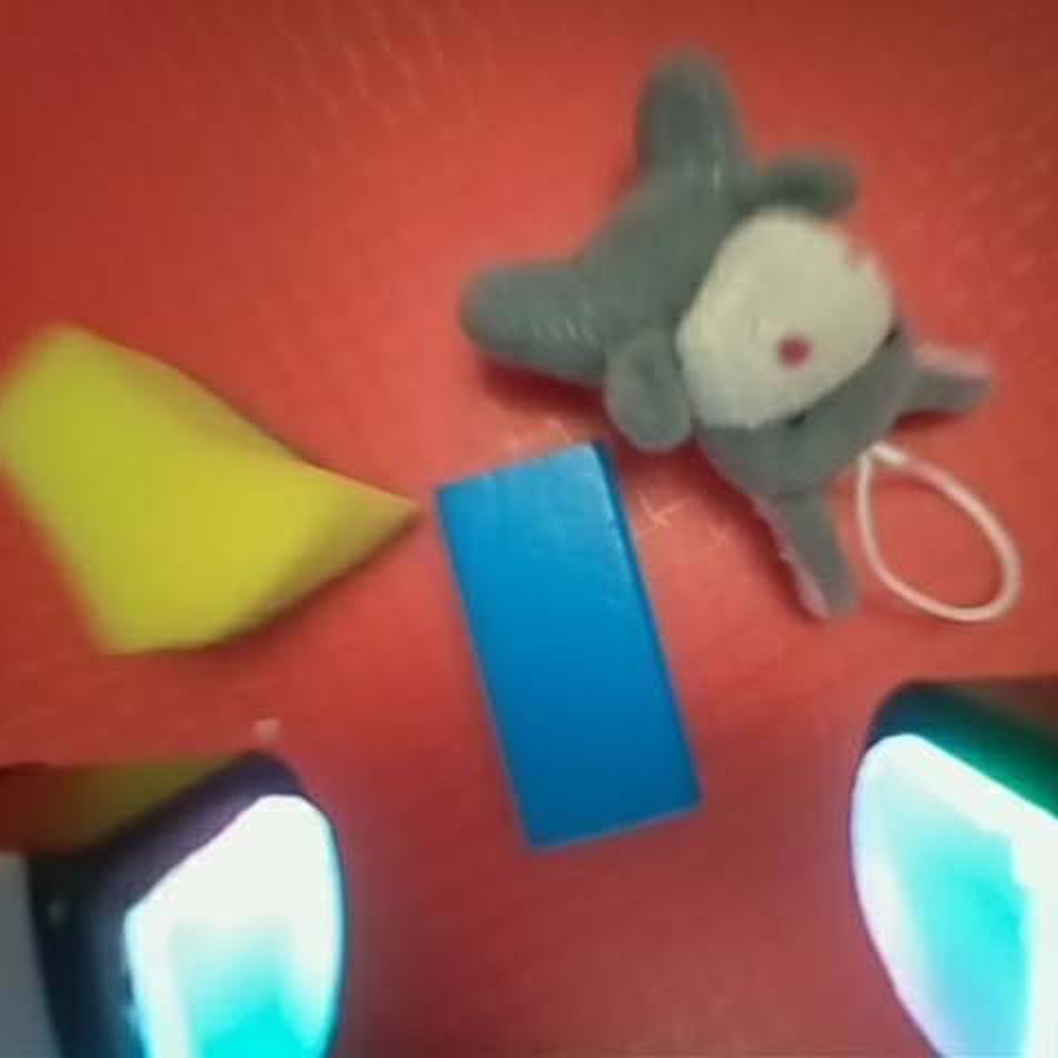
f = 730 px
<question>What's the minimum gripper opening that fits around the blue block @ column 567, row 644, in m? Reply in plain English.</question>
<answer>The width of the blue block @ column 567, row 644 is 0.028 metres.</answer>
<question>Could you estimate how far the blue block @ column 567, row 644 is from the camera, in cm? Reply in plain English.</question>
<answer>Along the camera's viewing axis, the blue block @ column 567, row 644 is 11.3 centimetres out.</answer>
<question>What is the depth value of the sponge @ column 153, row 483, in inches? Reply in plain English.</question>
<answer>The camera is separated from the sponge @ column 153, row 483 by 4.0 inches.</answer>
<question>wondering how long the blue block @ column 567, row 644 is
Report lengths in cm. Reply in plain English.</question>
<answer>The longest measurement of the blue block @ column 567, row 644 is around 6.0 centimetres.</answer>
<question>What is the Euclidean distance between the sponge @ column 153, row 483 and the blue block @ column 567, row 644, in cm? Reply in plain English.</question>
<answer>The Euclidean distance from the sponge @ column 153, row 483 to the blue block @ column 567, row 644 measures 6.5 centimetres.</answer>
